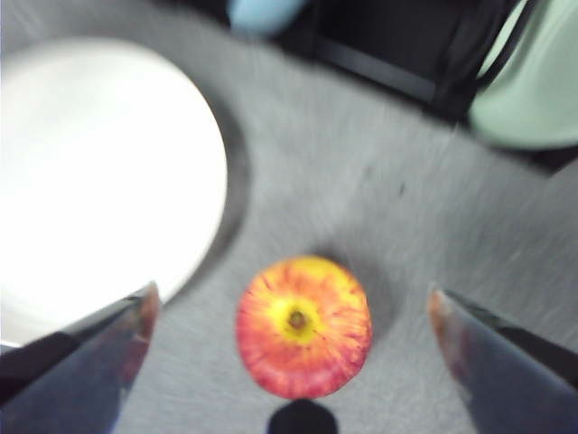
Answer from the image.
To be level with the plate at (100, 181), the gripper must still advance 154 mm.
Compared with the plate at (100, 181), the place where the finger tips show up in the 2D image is lower.
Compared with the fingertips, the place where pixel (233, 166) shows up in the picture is higher.
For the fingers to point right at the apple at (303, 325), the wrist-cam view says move down.
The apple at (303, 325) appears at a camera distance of 191 mm.
